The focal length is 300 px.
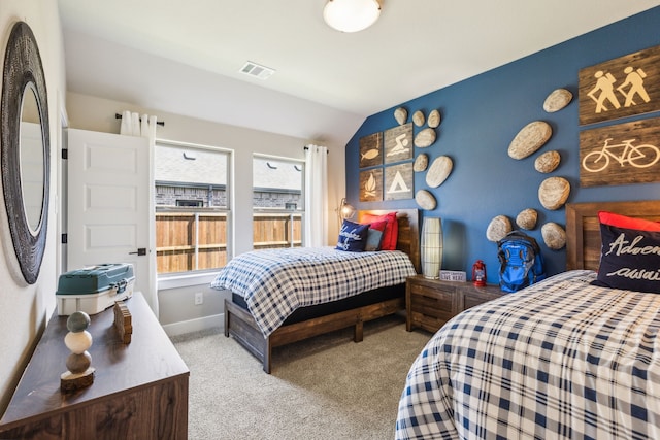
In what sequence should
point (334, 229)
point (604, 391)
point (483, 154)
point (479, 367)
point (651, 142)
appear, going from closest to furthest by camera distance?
1. point (604, 391)
2. point (479, 367)
3. point (651, 142)
4. point (483, 154)
5. point (334, 229)

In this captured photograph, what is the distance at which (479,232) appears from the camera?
10.1 feet

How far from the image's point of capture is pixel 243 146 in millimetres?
3672

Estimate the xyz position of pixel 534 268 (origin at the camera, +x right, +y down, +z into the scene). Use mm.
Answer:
(1712, 405, 2514)

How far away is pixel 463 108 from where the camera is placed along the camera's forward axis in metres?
3.21

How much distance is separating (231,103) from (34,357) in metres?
2.91

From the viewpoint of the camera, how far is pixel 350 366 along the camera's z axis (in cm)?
241

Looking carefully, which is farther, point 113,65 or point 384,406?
point 113,65

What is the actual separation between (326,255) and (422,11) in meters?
2.14

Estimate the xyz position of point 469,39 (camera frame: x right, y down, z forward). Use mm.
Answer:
(1137, -1468, 2445)

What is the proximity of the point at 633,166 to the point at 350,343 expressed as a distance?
103 inches

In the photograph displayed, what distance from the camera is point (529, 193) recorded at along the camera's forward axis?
2709 millimetres

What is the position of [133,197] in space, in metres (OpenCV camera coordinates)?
(-1.84, -0.21, 2.81)

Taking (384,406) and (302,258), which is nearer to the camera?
(384,406)

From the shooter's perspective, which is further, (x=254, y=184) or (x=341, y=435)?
(x=254, y=184)

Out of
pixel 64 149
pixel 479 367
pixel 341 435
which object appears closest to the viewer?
pixel 479 367

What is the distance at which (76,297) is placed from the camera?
141 centimetres

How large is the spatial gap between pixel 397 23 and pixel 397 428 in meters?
2.51

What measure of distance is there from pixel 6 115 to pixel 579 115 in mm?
3359

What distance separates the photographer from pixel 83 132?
2590 millimetres

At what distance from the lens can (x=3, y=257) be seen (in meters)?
0.82

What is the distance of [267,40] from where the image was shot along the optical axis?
2453 millimetres

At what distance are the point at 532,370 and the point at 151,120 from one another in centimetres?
346
